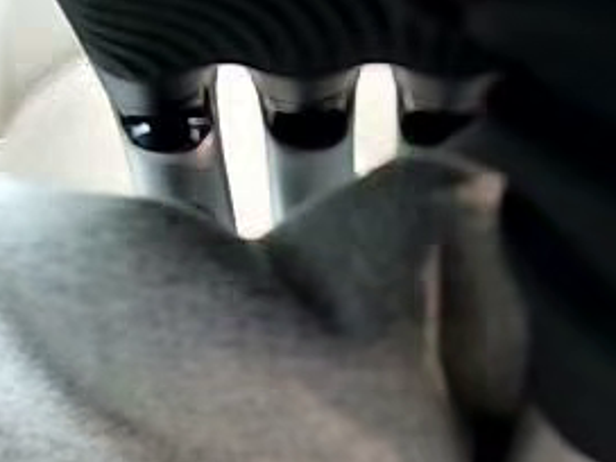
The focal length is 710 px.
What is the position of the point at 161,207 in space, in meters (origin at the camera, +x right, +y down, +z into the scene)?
(-0.020, -0.003, 0.107)

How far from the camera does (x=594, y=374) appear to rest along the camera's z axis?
6.6 cm

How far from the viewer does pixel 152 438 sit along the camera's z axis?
88 mm

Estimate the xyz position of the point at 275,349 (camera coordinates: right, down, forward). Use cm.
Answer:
(-0.4, 1.5, 9.1)

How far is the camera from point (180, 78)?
0.375ft

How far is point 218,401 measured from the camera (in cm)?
8.8

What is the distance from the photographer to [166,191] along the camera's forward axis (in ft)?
0.47

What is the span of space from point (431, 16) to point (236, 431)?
0.05 metres

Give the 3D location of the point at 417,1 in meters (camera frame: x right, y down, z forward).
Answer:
(0.010, -0.020, 0.069)

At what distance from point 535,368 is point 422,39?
3.8 cm

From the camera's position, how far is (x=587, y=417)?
0.230 ft

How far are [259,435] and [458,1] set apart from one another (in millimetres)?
54

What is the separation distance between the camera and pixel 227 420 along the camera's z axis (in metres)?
0.09

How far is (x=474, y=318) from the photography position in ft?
0.29

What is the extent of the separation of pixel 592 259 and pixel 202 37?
0.180 ft

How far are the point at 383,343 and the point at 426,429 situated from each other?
13 millimetres

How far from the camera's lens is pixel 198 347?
0.09 m
